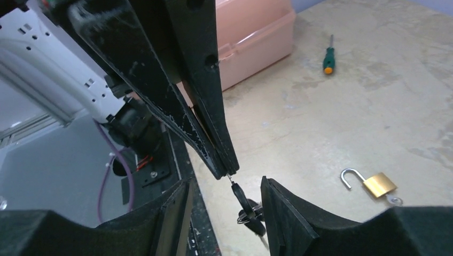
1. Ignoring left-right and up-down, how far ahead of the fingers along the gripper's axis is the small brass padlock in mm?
about 106 millimeters
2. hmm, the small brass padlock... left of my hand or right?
right
